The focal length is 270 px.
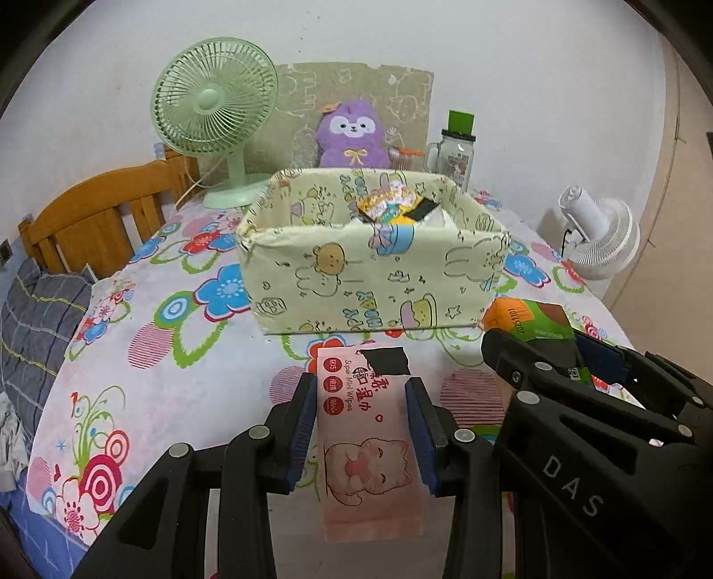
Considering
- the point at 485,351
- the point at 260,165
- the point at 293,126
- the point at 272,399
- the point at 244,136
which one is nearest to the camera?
the point at 485,351

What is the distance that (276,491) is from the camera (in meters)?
0.06

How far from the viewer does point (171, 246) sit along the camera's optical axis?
344 mm

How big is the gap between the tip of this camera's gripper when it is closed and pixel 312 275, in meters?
0.08

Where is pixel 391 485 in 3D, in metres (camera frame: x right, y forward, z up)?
(0.012, 0.091, -0.068)

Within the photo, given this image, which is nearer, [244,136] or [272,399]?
[272,399]

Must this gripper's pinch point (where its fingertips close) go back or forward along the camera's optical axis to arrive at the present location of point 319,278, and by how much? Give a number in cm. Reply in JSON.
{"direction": "forward", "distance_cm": 5.1}

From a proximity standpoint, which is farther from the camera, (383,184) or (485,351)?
(383,184)

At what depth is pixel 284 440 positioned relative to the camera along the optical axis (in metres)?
0.07

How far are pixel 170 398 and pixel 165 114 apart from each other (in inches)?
16.84

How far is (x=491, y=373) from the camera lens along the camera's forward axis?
0.666 feet

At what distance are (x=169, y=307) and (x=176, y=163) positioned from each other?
1.529 feet

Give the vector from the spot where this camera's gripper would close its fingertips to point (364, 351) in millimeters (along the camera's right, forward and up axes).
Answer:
(3, 2, 15)

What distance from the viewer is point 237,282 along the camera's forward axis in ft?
0.91

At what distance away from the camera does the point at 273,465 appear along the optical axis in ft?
0.22

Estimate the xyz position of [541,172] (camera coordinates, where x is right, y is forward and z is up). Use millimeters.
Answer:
(543, 608, 415)

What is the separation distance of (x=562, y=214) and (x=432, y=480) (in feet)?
3.29

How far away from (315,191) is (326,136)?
0.28 metres

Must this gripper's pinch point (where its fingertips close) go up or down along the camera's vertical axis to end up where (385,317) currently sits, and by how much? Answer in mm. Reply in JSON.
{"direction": "up", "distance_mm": 30}

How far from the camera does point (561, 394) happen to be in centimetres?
6.7

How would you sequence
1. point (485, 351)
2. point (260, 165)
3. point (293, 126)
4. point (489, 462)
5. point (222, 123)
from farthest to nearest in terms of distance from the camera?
point (260, 165) > point (293, 126) > point (222, 123) > point (485, 351) > point (489, 462)

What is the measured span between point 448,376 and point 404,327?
0.182 feet

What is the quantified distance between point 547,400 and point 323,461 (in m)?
0.08

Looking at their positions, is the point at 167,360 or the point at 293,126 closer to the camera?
the point at 167,360

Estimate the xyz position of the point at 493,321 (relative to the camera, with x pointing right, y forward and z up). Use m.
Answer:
(0.069, 0.130, -0.005)

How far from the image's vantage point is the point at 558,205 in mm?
683

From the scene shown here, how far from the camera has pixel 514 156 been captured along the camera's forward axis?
1.900 feet
